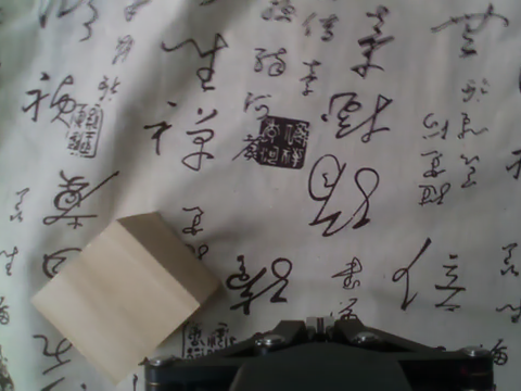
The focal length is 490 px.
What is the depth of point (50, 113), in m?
0.29
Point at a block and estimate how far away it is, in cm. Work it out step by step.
Location: (123, 294)
Opposite edges: (85, 249), (168, 335)
Size in pixels = √((168 - 85)² + (335 - 249)²) = 120 px
True size ≈ 5.9 cm
Distance from the camera = focal length · true size / size in pixels = 490 · 5.9 / 120 = 24.1 cm
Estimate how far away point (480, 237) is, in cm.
30.6
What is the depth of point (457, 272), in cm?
30.6
